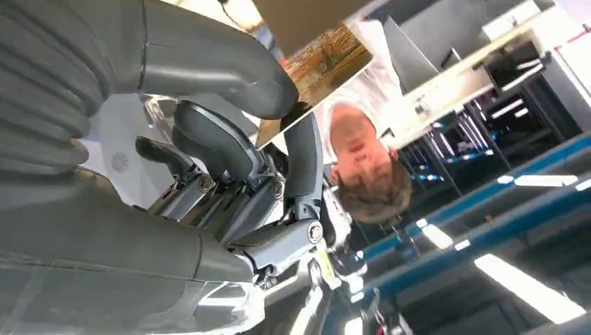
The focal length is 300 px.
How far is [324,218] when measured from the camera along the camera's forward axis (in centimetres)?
201.5
